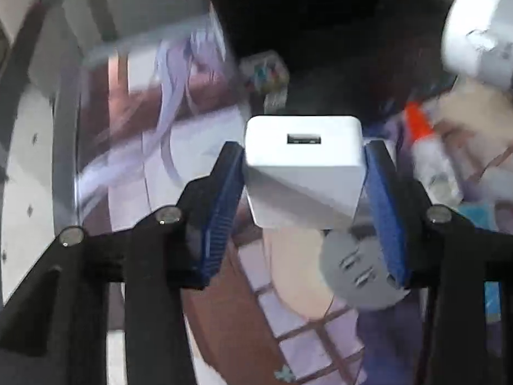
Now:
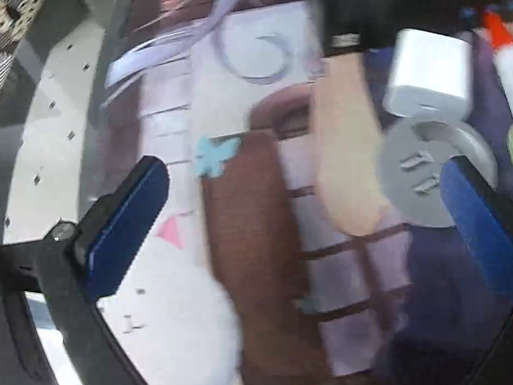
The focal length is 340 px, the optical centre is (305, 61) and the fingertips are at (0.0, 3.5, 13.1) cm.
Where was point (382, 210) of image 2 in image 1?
[330, 297]
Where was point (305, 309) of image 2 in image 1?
[285, 377]
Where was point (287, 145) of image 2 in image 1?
[243, 251]
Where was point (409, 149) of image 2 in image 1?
[346, 249]
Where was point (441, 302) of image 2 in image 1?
[390, 359]
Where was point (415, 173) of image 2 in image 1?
[353, 268]
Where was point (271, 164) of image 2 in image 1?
[233, 269]
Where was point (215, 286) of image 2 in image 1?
[210, 368]
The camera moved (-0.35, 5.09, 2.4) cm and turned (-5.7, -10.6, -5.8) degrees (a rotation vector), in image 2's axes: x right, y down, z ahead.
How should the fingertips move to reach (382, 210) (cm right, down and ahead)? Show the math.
Same point in image 1: (330, 297)
Lens distortion: too large to triangulate
Estimated depth ≈ 14.5 cm
Right of the camera ≈ 3.6 cm
Down from the camera ≈ 6.9 cm
Offset = (right, down, depth) - fingertips = (3.6, 6.9, 14.5) - (0.0, 3.5, 13.1) = (3.6, 3.4, 1.4) cm
Would the fingertips close on that exact spot? no
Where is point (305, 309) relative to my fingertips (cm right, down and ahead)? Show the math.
Same point in image 1: (285, 377)
Lens distortion: too large to triangulate
Estimated depth ≈ 11.6 cm
Right of the camera ≈ 0.0 cm
Down from the camera ≈ 10.5 cm
Offset = (right, down, depth) - fingertips = (0.0, 10.5, 11.6) - (0.0, 3.5, 13.1) = (0.0, 7.0, -1.5) cm
Would the fingertips close on that exact spot? no
